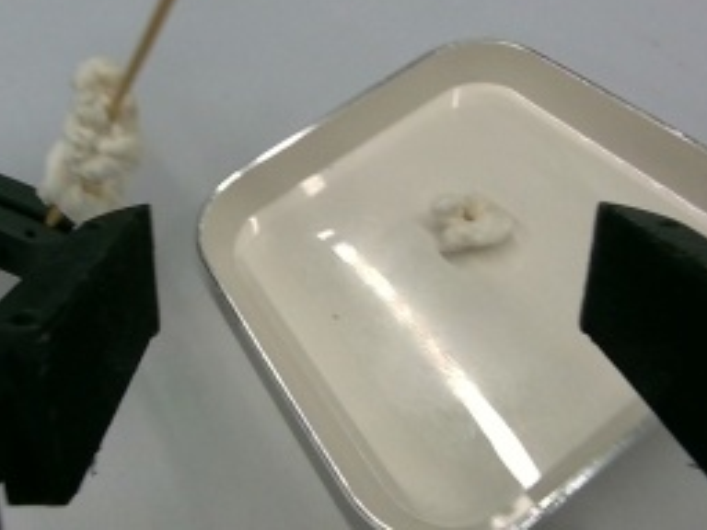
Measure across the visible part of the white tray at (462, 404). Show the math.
True size ≈ 15.1 cm
Opposite edges: (291, 416), (679, 133)
Apparent size = √((679 - 291)² + (416 - 133)²) = 480 px
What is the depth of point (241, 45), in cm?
31.9
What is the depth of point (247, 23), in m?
0.332
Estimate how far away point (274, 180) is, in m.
0.237
